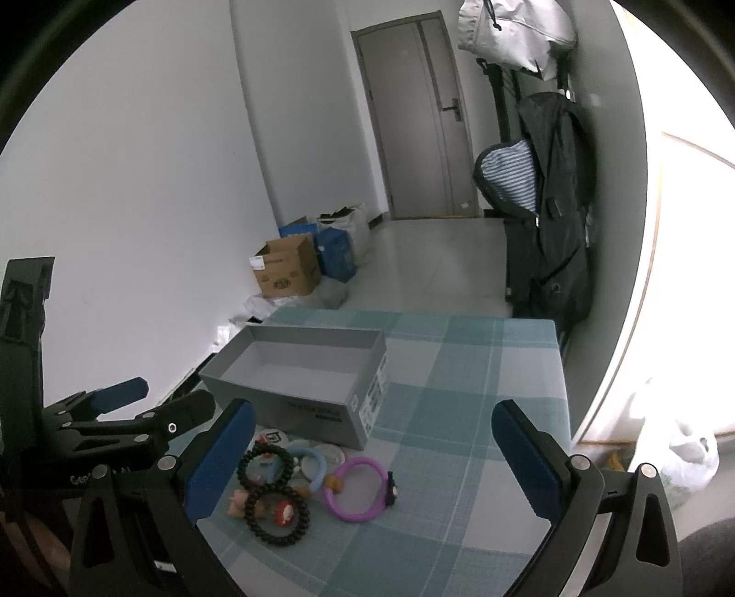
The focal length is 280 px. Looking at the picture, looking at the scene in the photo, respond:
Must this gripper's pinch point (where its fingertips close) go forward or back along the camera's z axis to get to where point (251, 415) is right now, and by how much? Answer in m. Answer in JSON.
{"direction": "back", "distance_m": 0.034}

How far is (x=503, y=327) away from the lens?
1.078 feet

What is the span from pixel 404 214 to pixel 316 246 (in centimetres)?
143.7

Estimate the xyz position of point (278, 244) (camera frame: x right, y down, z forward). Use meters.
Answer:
(-0.462, -0.353, 1.268)

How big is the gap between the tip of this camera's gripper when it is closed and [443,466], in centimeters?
11.7

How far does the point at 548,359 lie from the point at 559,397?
55 mm

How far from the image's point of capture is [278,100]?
1.196 metres

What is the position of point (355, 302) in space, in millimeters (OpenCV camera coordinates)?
(-93, -78, 1338)

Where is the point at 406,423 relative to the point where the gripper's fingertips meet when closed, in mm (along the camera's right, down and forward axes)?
(27, 58, 113)

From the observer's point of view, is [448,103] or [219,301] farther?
[448,103]

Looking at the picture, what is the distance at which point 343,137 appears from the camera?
184.5 cm

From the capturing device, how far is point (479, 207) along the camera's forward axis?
219.6 cm

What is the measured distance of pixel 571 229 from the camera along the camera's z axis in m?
0.363

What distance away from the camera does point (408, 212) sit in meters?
2.476

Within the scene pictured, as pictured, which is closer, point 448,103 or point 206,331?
point 206,331

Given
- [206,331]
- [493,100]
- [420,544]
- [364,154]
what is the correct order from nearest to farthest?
[420,544]
[206,331]
[493,100]
[364,154]

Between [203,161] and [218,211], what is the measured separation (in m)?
0.245

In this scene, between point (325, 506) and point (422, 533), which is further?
point (325, 506)

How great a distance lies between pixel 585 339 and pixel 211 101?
1.570 meters

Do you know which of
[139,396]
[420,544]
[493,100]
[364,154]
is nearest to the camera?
[420,544]

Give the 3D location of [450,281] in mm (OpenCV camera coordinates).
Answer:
(374, -187, 1367)

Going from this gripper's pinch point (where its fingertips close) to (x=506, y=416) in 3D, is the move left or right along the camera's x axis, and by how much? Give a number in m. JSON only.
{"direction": "right", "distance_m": 0.045}

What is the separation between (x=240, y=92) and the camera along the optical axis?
939 mm

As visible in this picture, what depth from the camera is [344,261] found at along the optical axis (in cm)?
149.7

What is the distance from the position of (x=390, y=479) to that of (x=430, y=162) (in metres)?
2.489

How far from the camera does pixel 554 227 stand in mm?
382

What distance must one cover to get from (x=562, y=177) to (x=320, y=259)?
1.175 metres
